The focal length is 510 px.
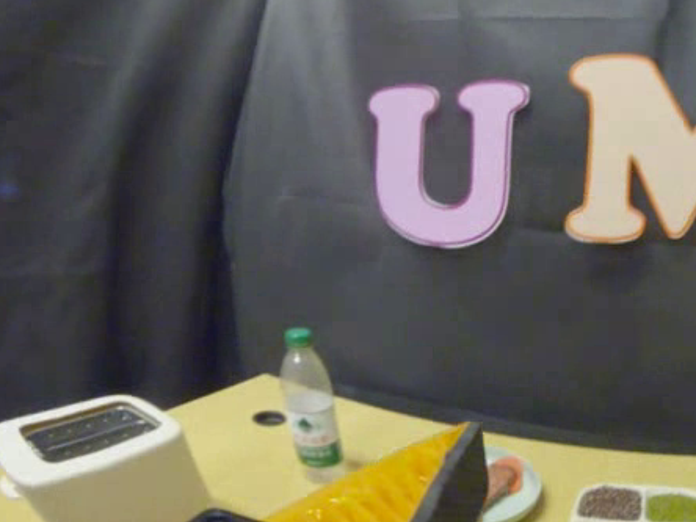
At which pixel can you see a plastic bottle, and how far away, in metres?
(309, 403), 0.620 metres

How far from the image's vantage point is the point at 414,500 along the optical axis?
111 millimetres

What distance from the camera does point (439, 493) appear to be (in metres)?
0.112

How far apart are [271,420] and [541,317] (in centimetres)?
49.7

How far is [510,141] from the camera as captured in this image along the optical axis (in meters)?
0.771

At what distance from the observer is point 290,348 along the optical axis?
24.82 inches

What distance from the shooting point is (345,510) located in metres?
0.109

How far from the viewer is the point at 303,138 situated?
1044 mm

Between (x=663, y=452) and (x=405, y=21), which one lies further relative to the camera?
(x=405, y=21)

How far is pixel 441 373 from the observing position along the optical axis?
0.897 metres

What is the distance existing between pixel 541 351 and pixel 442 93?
53.2 centimetres

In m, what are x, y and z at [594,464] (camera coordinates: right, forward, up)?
(0.303, 0.598, -0.330)

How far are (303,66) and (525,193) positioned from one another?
604 mm

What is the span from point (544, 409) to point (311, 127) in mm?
752

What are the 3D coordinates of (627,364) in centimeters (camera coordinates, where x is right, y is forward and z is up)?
(41.4, 69.0, -19.2)

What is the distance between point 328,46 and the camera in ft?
3.323

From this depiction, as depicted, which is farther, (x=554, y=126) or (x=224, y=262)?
(x=224, y=262)

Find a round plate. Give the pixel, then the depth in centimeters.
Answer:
[511, 486], 56.9 centimeters

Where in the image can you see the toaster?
[97,472]

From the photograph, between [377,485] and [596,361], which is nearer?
[377,485]
